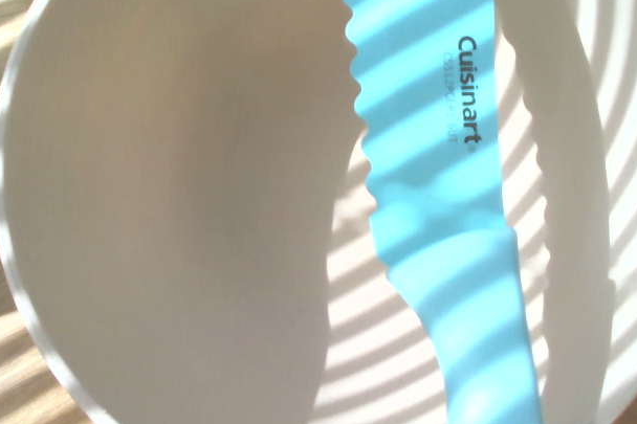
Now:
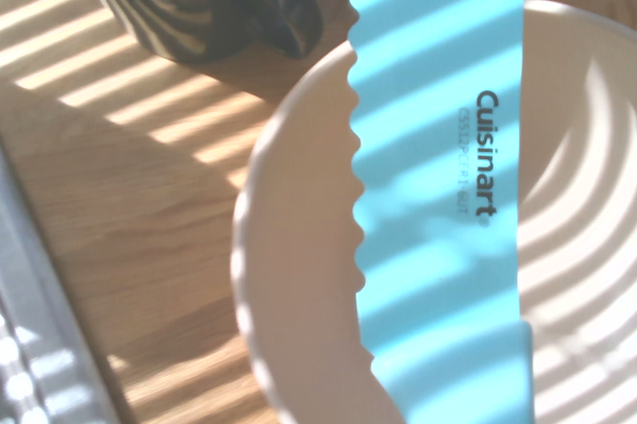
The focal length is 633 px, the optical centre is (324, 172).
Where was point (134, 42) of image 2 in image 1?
out of view
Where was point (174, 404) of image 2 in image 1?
[10, 356]
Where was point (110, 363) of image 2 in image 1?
out of view
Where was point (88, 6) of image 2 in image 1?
out of view
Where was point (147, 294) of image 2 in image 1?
out of view
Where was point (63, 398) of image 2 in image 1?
out of view
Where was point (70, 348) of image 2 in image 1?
out of view
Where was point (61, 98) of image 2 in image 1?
out of view
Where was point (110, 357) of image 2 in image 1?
out of view
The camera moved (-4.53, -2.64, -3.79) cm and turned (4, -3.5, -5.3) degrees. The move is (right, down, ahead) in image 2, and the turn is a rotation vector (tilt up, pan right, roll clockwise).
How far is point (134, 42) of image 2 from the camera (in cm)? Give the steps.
Same point in image 1: out of view, so can't triangulate
Estimated depth ≈ 31.8 cm
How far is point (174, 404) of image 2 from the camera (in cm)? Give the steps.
Same point in image 1: (10, 356)
Lens distortion: small
With the camera's turn undone = (10, 356) rotated by (-4, 3.5, 5.3) degrees = (33, 371)
Parallax in x = 33 - 174 = -141 px
Pixels from centre = 33 - 324 = -291 px
Depth = (focal length * move right - pixels from centre * move ahead) / parallax = (633 * (-4.53) - (-291) * (-3.79)) / (-141) = (-2867.49 - 1102.89) / (-141) = -3970.38 / (-141) = 28.2 cm
